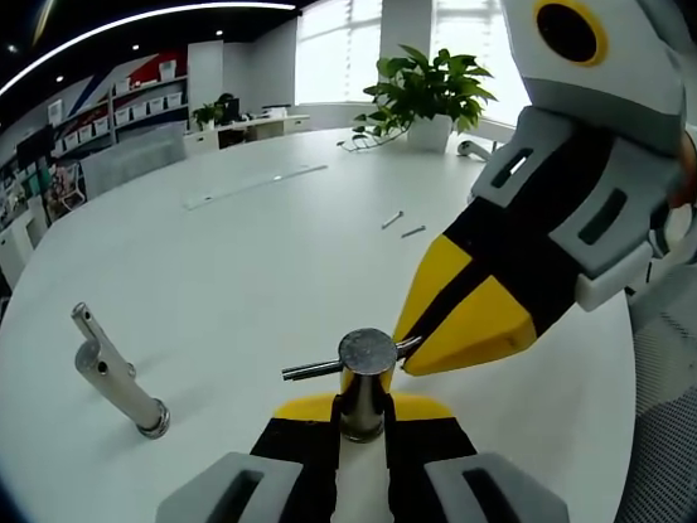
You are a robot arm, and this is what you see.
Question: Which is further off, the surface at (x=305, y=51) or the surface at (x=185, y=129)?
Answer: My answer is the surface at (x=185, y=129).

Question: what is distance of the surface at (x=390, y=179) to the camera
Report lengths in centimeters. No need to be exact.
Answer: Approximately 47 centimeters.

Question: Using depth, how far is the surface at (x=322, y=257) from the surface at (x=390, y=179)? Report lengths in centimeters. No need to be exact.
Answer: The distance is about 28 centimeters.

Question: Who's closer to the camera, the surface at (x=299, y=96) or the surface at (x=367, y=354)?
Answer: The surface at (x=367, y=354), I think.

